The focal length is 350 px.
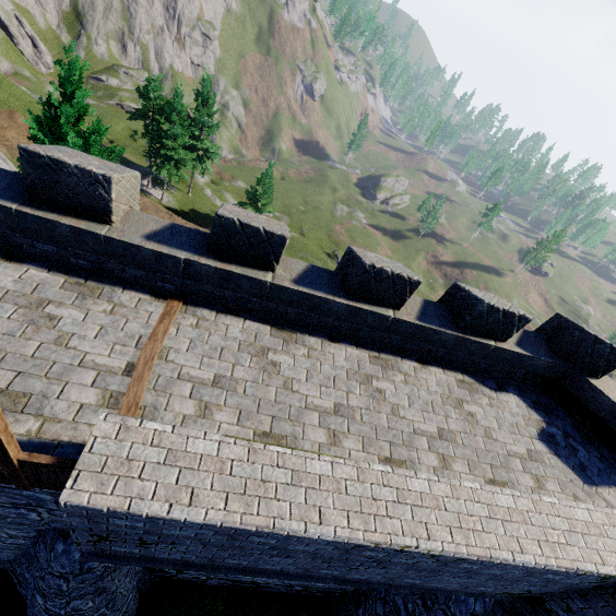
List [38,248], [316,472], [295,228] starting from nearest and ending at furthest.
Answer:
1. [316,472]
2. [38,248]
3. [295,228]

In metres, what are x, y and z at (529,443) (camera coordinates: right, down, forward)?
(4.95, 3.03, 7.78)

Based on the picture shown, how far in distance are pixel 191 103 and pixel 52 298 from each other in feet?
259

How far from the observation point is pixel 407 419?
23.1 ft

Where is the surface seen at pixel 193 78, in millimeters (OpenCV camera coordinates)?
(-23634, -47798, 72181)

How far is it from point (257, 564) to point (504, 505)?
12.6 feet

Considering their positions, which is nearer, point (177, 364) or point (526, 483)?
point (177, 364)

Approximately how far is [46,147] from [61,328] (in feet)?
9.60

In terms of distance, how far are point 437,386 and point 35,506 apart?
24.8 feet

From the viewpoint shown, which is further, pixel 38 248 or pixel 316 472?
pixel 38 248

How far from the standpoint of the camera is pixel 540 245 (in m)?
75.5

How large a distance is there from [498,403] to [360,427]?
13.2ft

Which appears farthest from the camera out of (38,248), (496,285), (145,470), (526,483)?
(496,285)

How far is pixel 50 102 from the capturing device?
11883 millimetres

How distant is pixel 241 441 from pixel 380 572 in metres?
3.32

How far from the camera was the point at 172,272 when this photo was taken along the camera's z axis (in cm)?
656

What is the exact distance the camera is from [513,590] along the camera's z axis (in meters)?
6.31

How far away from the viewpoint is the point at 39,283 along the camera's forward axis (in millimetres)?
6177

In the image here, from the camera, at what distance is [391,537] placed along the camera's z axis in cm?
440

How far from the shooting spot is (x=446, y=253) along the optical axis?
77372mm

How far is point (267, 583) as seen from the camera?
995 cm

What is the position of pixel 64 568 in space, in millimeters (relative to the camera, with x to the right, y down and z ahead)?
(-4154, 4453, 6128)
